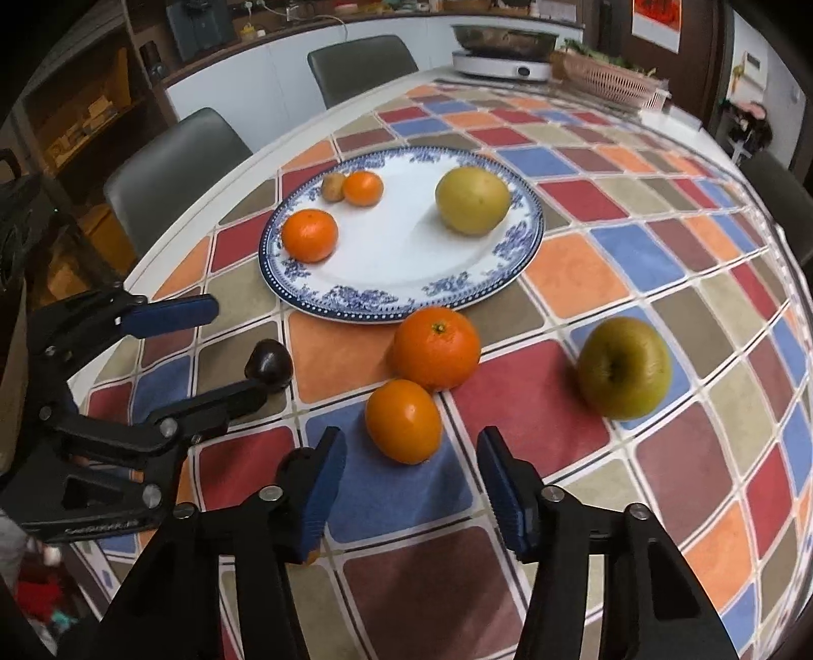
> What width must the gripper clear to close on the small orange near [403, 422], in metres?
0.031 m
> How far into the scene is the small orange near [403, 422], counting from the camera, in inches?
4.8 in
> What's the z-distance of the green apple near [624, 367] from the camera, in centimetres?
11.0 cm
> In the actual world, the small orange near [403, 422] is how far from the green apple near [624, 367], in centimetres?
9.6 cm
